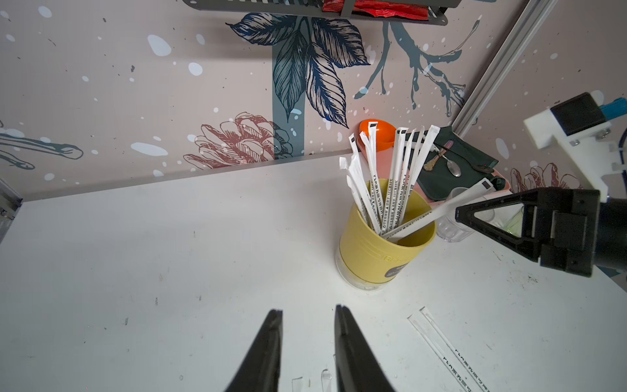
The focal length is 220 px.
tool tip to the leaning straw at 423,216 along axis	0.189 m.
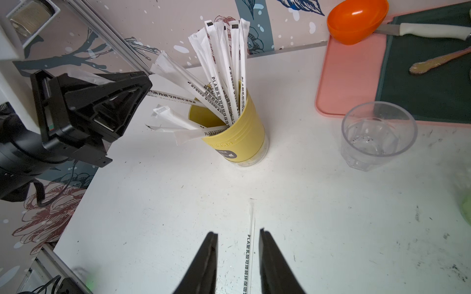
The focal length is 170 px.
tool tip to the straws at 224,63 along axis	0.227 m.
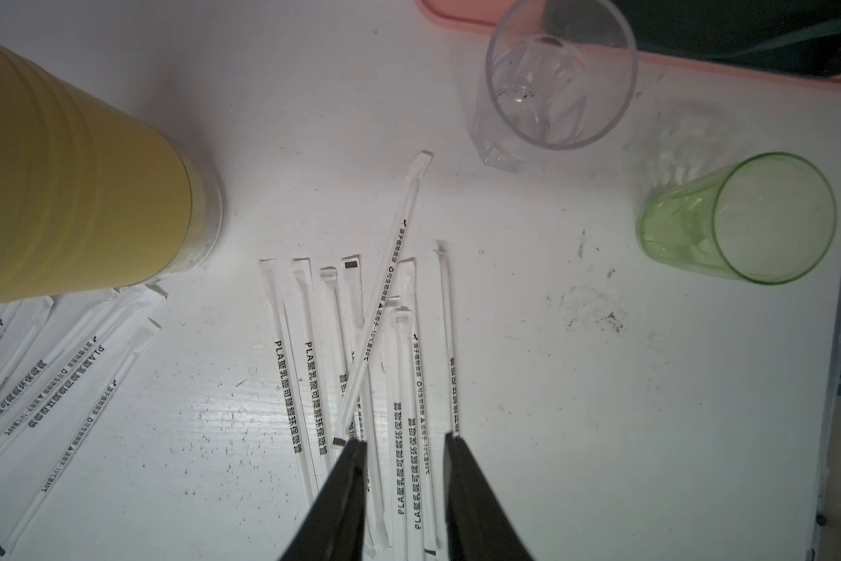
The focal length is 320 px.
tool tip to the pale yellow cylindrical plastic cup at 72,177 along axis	0.076 m.
